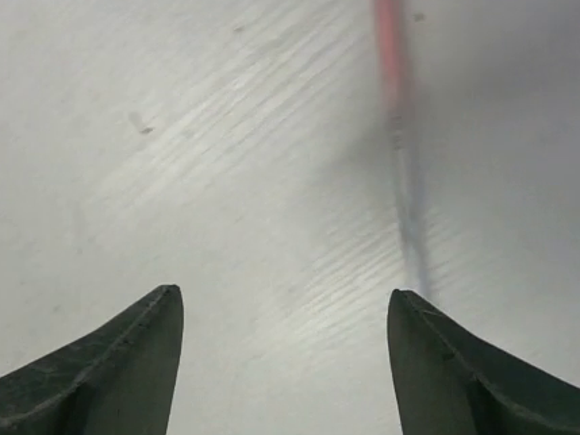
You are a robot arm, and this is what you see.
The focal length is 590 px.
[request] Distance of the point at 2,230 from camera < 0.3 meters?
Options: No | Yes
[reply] Yes
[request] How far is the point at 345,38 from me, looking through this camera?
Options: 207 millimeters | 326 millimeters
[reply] 207 millimeters
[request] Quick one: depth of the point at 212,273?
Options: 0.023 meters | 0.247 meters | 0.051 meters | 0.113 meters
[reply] 0.247 meters
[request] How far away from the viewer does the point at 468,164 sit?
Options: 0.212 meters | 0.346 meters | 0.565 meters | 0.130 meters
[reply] 0.212 meters
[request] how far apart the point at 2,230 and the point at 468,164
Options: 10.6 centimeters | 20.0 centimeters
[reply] 20.0 centimeters
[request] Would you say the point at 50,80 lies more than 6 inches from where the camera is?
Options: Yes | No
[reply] Yes
